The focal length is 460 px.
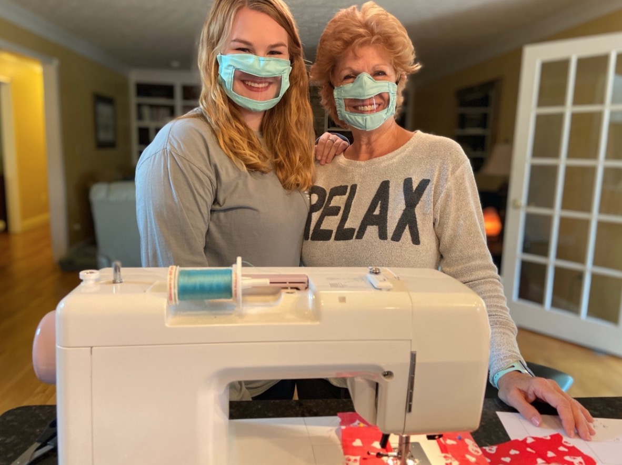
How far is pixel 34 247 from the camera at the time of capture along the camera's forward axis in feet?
17.1

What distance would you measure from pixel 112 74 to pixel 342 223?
5854 millimetres

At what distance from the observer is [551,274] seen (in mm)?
3105

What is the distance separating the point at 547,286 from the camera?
3.13m

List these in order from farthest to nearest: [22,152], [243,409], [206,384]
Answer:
[22,152]
[243,409]
[206,384]

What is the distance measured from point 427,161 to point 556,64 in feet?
8.66

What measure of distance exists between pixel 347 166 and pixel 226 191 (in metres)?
0.30

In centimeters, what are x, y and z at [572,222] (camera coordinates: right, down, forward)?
(174, -6, 307)

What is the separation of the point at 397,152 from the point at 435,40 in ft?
11.2

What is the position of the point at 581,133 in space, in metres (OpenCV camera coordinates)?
(1.78, -0.65, 3.03)

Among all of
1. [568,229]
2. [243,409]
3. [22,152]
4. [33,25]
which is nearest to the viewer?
[243,409]

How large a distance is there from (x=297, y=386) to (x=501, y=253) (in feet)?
9.63

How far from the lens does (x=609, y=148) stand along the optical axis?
2873 mm

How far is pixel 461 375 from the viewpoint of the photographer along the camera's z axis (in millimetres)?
650

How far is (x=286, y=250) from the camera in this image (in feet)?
3.14

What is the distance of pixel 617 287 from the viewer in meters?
2.93

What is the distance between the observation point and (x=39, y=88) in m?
6.57

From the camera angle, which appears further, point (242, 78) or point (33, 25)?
point (33, 25)

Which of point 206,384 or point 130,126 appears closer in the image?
point 206,384

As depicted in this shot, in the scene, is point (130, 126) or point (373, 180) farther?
point (130, 126)

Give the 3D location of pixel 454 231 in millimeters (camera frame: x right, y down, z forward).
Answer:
(295, -3, 947)

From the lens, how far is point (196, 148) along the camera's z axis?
85cm

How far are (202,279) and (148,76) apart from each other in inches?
264
